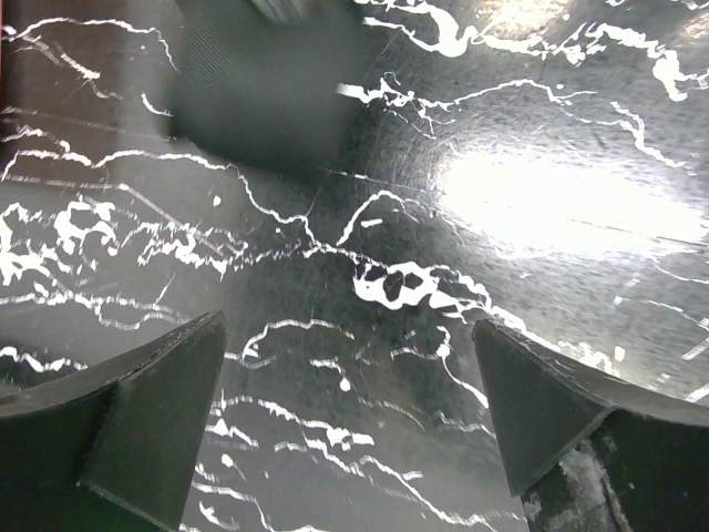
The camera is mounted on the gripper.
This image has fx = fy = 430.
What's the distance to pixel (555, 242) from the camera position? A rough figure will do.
0.21 m
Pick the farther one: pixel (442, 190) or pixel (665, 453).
pixel (442, 190)
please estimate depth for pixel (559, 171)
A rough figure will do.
0.21 m
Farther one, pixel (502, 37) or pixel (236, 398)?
pixel (236, 398)
